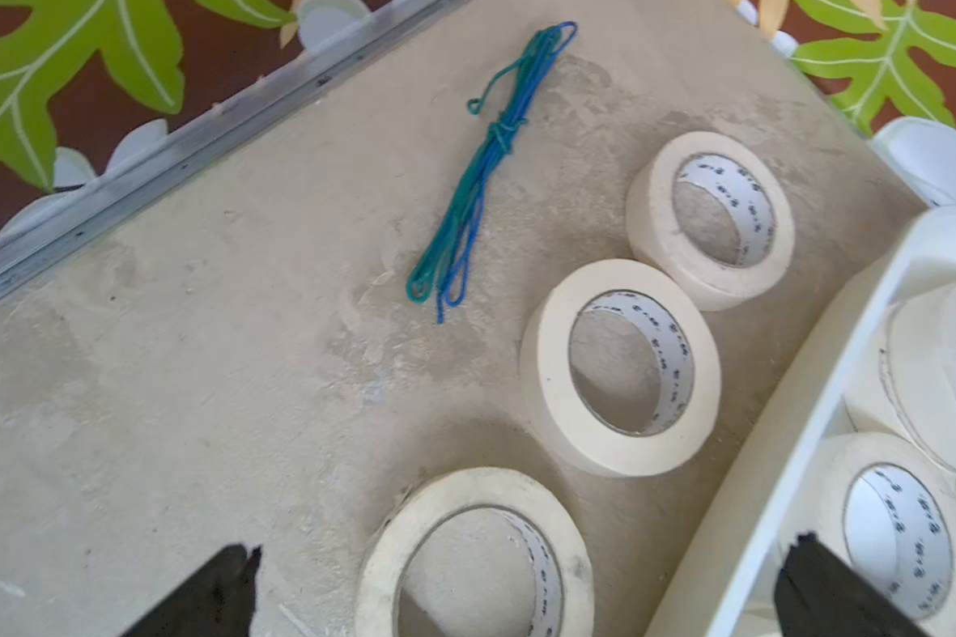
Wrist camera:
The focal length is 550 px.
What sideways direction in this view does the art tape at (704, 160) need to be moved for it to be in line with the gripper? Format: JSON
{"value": "left"}
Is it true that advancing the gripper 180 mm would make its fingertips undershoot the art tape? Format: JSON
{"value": true}
